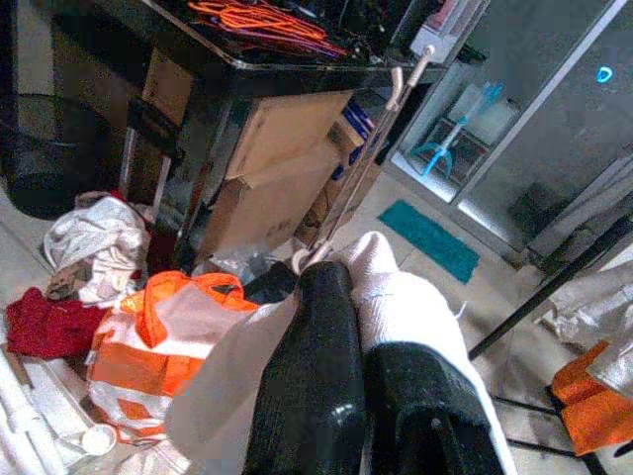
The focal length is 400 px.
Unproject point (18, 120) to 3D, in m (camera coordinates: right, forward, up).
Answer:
(-0.856, 1.153, 0.338)

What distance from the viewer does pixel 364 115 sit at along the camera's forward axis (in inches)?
54.53

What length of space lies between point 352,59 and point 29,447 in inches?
40.66

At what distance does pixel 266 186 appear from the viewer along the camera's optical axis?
0.991 meters

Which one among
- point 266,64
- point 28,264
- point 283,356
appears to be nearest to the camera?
point 283,356

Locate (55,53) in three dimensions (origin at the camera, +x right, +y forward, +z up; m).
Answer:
(-0.738, 1.136, 0.521)

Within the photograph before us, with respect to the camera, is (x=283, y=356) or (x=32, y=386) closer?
(x=283, y=356)

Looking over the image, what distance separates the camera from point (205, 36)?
0.654 metres

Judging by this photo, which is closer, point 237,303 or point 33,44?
point 237,303

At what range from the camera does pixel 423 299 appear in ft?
0.256

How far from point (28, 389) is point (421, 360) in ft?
3.028

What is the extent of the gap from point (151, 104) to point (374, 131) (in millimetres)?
563

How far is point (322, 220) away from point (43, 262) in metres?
0.784

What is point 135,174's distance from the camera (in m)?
1.038

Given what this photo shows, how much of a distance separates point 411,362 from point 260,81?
2.400 feet

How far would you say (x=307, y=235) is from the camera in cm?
149.6

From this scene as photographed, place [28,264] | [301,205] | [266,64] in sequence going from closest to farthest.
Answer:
[266,64]
[28,264]
[301,205]

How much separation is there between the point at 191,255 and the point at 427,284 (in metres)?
0.934

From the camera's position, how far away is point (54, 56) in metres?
1.145

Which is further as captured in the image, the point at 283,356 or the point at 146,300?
the point at 146,300

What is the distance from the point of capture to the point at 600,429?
1128mm

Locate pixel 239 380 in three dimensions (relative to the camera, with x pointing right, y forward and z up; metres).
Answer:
(-0.024, 0.125, -0.044)

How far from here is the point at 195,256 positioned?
38.18 inches
